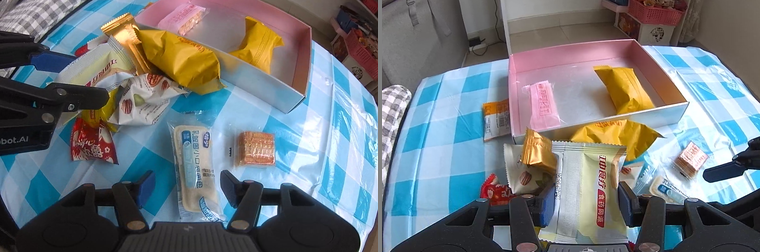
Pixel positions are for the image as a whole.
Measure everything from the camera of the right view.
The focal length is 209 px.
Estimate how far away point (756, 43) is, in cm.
69.0
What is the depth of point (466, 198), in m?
0.225
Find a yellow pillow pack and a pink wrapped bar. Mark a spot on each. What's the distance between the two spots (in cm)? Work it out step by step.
Yellow pillow pack: at (625, 90), depth ~ 29.3 cm
Pink wrapped bar: at (543, 102), depth ~ 29.2 cm
Offset in the image plane ~ 12.0 cm
Depth offset = 29.3 - 29.2 = 0.1 cm
Straight-line distance = sqrt(offset in the image plane**2 + depth offset**2) = sqrt(12.0**2 + 0.1**2) = 12.0 cm
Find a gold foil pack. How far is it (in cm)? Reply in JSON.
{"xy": [538, 154], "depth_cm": 19.9}
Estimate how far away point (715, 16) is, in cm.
86.2
